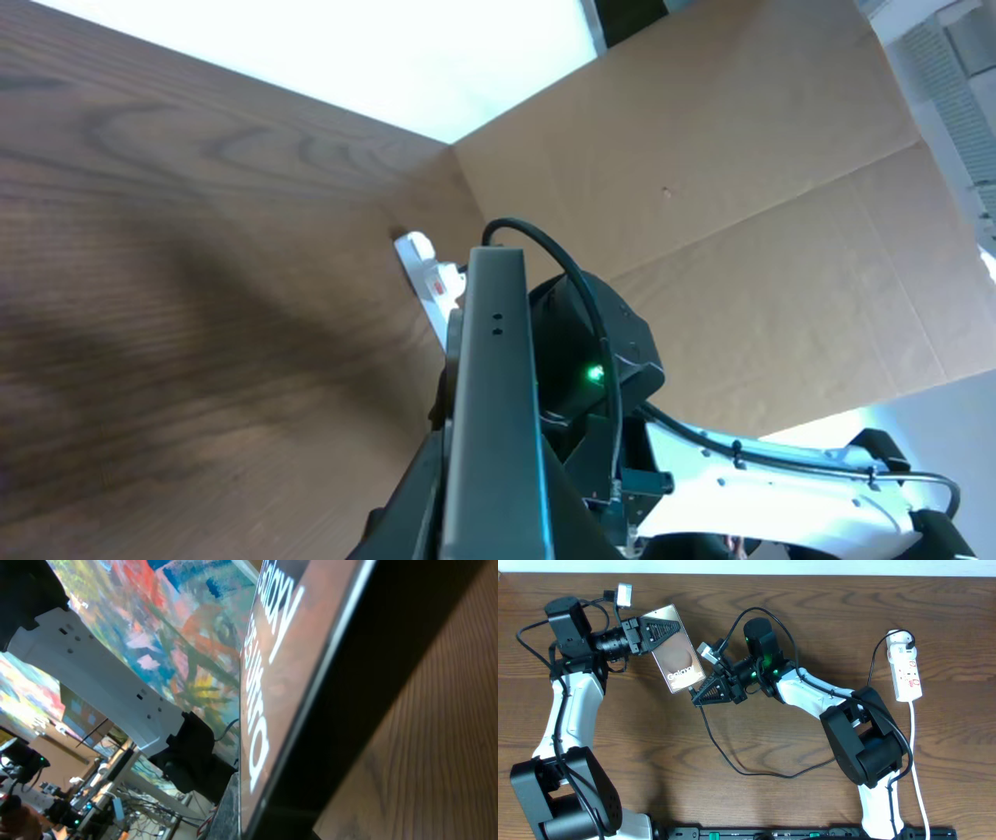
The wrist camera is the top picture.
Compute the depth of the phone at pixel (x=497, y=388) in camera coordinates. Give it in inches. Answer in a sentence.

The camera sees the phone at pixel (x=497, y=388) at a depth of 3.4 in.

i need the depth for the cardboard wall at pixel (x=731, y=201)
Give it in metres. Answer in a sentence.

The cardboard wall at pixel (x=731, y=201) is at a depth of 0.936 m.

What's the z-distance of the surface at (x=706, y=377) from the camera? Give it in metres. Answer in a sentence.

The distance from the camera to the surface at (x=706, y=377) is 0.973 m.

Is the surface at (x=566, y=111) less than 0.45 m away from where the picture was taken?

nope

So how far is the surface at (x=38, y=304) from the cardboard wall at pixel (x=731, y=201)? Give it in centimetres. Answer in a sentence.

The cardboard wall at pixel (x=731, y=201) lies at a distance from the surface at (x=38, y=304) of about 96.4 cm.

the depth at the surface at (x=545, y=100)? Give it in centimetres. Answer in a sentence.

The distance between the lens and the surface at (x=545, y=100) is 103.0 cm.

